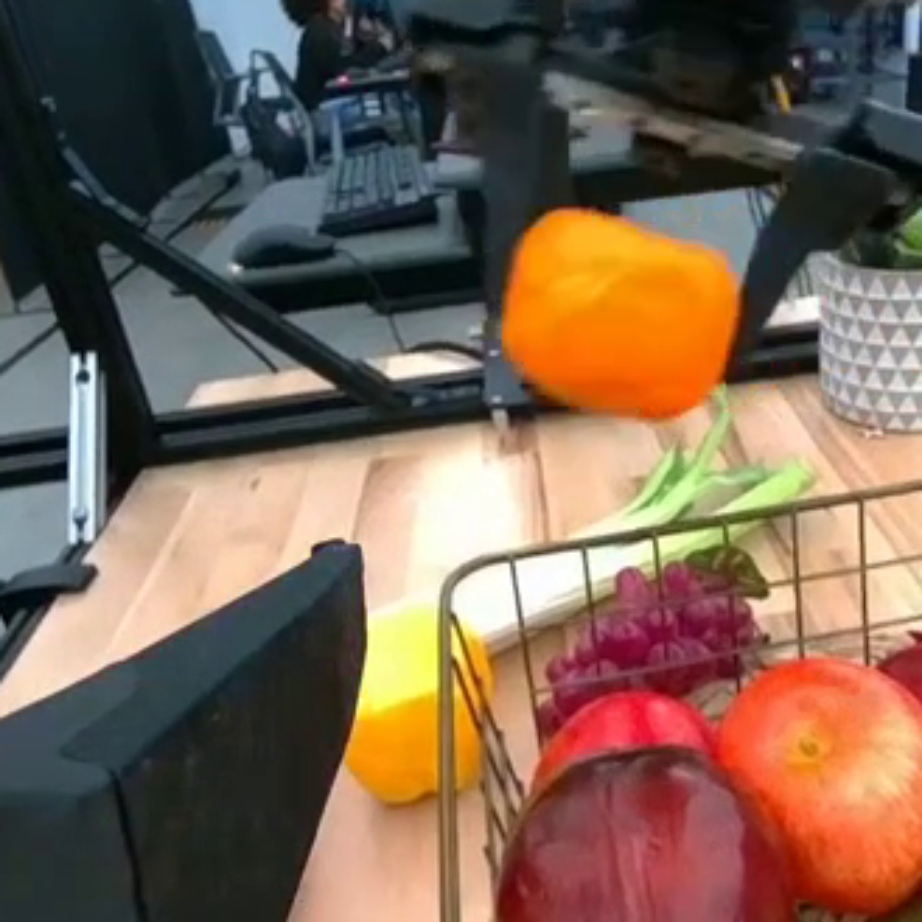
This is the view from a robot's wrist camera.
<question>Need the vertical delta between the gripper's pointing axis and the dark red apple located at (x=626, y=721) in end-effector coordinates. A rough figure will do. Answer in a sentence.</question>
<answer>On the wrist cam picture, the dark red apple located at (x=626, y=721) is away from where the fingers aim, vertically, by 16 centimeters down.</answer>
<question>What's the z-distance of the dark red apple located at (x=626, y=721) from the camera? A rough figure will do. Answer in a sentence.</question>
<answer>The camera sees the dark red apple located at (x=626, y=721) at a depth of 33 centimeters.</answer>
